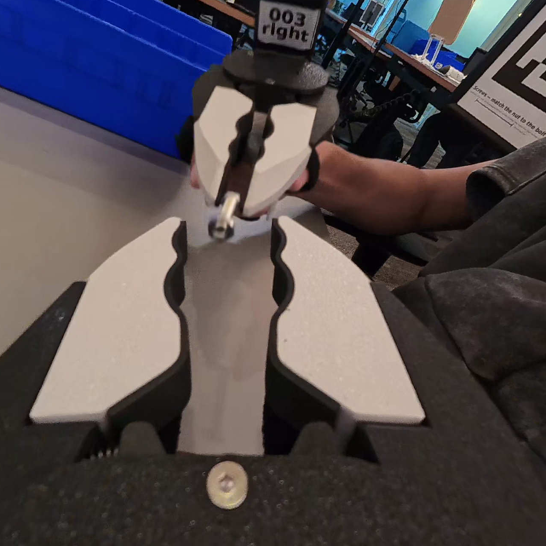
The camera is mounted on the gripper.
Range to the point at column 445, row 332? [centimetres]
31.8 centimetres or so.
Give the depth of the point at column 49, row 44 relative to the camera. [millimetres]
Its depth is about 276 millimetres.
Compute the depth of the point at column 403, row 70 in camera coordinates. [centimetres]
Around 238.3 centimetres.
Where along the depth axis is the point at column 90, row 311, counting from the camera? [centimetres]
The point at column 90, row 311 sits about 7.9 centimetres away.
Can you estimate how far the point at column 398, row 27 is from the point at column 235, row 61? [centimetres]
It comes to 350.9 centimetres.
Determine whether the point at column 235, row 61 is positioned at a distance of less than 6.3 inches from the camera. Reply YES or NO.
NO
